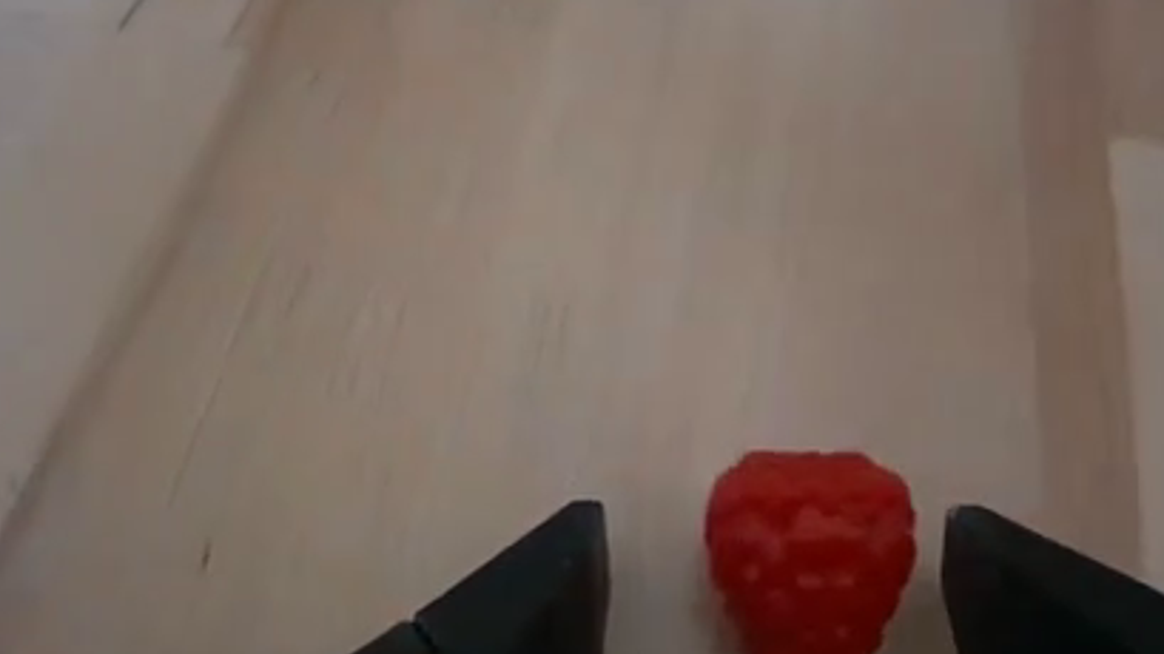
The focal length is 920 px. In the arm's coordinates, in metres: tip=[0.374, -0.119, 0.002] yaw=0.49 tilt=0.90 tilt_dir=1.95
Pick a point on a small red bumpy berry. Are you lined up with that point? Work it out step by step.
Small red bumpy berry: at (812, 521)
Spot straight below the gripper: (774, 553)
Offset right in the picture ≈ 0.002 m
Offset up in the picture ≈ 0.000 m
Picture right, in the arm's axes = (cos(yaw), sin(yaw)) = (cos(0.49), sin(0.49)) = (0.882, 0.471)
Picture up, in the arm's axes = (-sin(yaw), cos(yaw)) = (-0.471, 0.882)
Move = offset right · picture right + offset up · picture up = 0.002 · (0.882, 0.471) + 0.000 · (-0.471, 0.882) = (0.002, 0.001) m
Target = tip + move = (0.374, -0.119) + (0.002, 0.001) = (0.376, -0.118) m
Distance to move = √(0.002² + 0.001²) = 0.002 m
Lined up (within 0.02 m)? 0.002 < 0.02, so yes
